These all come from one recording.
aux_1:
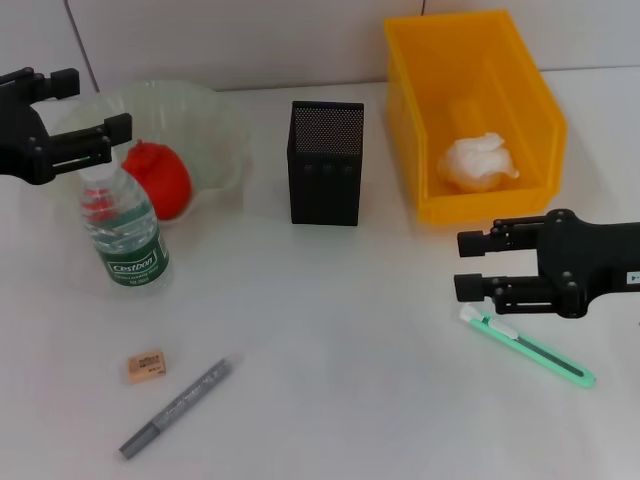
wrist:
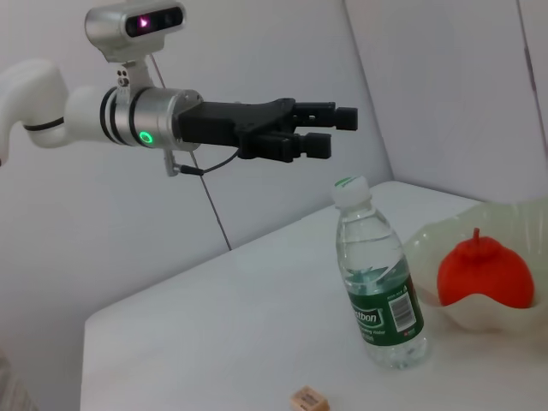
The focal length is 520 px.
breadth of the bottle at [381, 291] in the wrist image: 5.8 centimetres.
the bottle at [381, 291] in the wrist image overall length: 18.0 centimetres.
